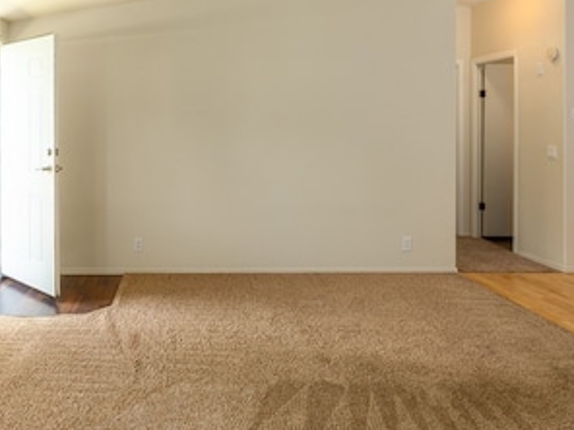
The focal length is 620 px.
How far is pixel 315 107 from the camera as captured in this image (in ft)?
18.5

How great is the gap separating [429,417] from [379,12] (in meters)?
3.76

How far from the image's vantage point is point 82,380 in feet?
10.4

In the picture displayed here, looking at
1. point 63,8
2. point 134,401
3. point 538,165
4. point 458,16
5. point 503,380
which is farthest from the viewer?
point 458,16

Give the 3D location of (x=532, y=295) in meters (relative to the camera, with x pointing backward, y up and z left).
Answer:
(-5.28, -0.59, -1.83)

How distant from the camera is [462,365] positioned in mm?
3691

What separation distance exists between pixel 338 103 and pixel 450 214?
1398 millimetres

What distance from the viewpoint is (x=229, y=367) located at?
348 cm

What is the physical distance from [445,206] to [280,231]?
4.84 ft

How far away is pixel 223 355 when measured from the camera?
365cm

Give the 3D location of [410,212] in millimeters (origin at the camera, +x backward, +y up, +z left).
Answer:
(-5876, 48, -1062)

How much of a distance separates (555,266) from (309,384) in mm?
3734

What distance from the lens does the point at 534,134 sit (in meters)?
6.54

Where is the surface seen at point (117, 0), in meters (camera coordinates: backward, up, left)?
(-5.16, 1.88, 1.48)

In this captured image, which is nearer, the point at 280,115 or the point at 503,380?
the point at 503,380

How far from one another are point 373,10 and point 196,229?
2.52m

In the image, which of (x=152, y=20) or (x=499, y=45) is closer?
(x=152, y=20)

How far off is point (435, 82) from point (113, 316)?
3466mm

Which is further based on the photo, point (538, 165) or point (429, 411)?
point (538, 165)

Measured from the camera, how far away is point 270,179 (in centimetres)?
565

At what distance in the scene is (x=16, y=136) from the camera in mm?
4721

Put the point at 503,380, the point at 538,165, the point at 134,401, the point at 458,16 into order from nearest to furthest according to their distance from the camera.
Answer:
1. the point at 134,401
2. the point at 503,380
3. the point at 538,165
4. the point at 458,16

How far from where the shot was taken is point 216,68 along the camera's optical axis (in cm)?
547
